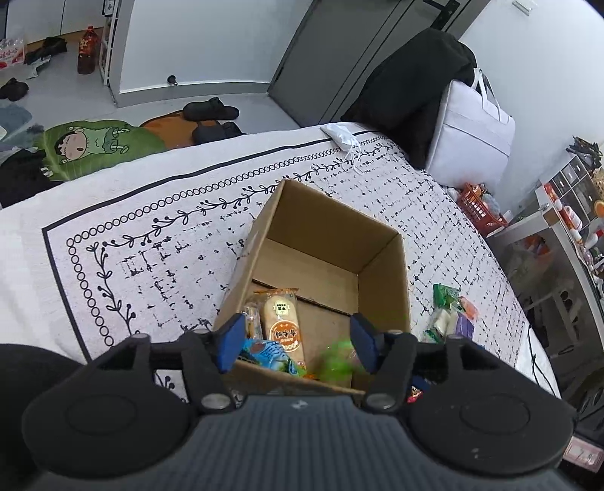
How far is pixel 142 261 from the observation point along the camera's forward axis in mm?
273

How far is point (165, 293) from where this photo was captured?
268mm

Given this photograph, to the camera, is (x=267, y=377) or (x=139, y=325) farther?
(x=139, y=325)

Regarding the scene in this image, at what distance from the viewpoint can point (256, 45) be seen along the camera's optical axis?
117.0cm

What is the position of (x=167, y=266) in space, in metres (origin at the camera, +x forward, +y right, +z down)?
(0.283, -0.143, 0.016)

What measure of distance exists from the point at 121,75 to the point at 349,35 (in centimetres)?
106.6

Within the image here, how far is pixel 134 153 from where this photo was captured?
0.872 meters

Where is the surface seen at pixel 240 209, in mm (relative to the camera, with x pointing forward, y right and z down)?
(368, -77, -57)

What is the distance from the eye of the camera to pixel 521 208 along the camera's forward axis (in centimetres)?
80.7

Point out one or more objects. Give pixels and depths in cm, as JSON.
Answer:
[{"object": "open cardboard box", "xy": [381, 264], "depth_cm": 32.9}, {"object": "white mask", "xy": [339, 133], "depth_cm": 52.7}, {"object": "green packet", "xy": [336, 362], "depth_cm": 25.4}, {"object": "white bag", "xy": [472, 128], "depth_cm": 58.3}, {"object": "orange biscuit pack", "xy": [283, 325], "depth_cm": 26.2}, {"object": "blue packet", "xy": [264, 351], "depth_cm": 21.4}]

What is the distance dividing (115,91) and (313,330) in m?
1.343

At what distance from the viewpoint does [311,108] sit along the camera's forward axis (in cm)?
136.5

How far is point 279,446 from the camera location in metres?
0.046

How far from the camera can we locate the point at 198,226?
0.326 metres

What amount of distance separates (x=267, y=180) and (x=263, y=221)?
0.177 metres

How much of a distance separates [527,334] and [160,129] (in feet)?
4.723

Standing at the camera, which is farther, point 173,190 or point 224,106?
point 224,106

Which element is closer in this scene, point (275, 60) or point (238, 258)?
point (238, 258)
